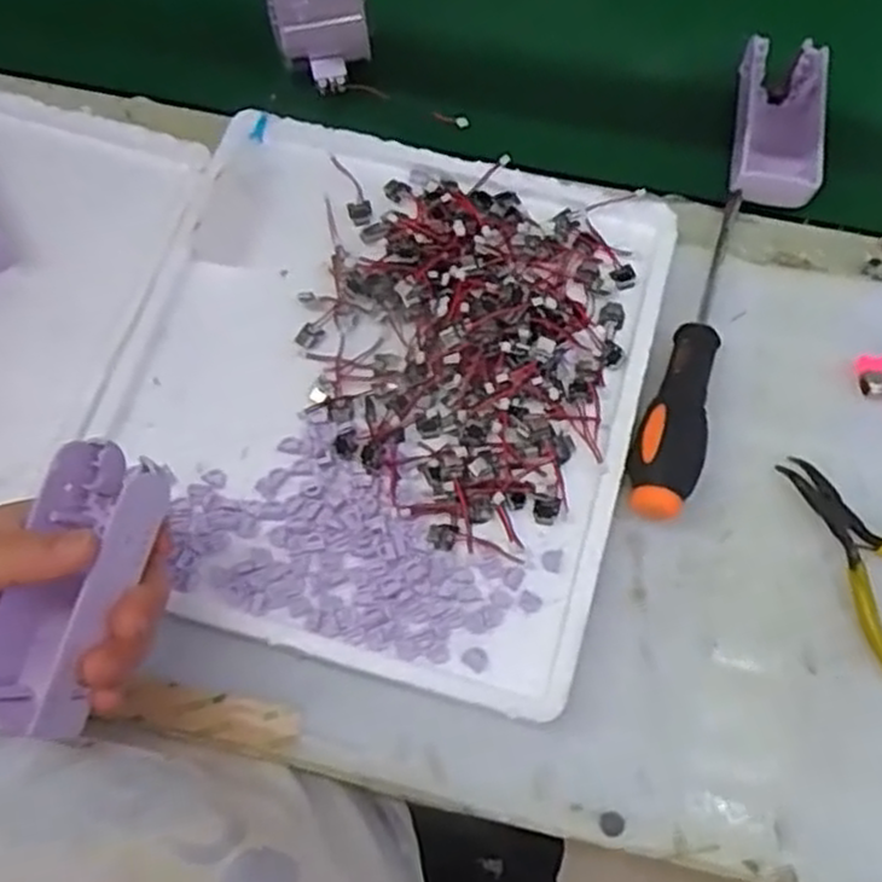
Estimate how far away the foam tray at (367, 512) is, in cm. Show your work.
Edge pixels: (429, 151), (305, 656)
Physical size across the line of sight ~ 26.3 cm
Apparent size = sqrt((429 - 305)**2 + (656 - 151)**2) = 520 px
Focal length ~ 860 px
Depth = focal length * physical size / apparent size = 860 * 26.3 / 520 = 43.5 cm
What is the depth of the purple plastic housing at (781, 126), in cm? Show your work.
Edge pixels: (806, 39), (792, 208)
Physical size across the line of sight ~ 9.8 cm
Apparent size = sqrt((806 - 792)**2 + (208 - 39)**2) = 170 px
Depth = focal length * physical size / apparent size = 860 * 9.8 / 170 = 49.6 cm
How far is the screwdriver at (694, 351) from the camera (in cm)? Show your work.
Edge pixels: (742, 197), (638, 513)
Physical size across the line of sight ~ 17.1 cm
Apparent size = sqrt((742 - 638)**2 + (513 - 197)**2) = 333 px
Depth = focal length * physical size / apparent size = 860 * 17.1 / 333 = 44.2 cm
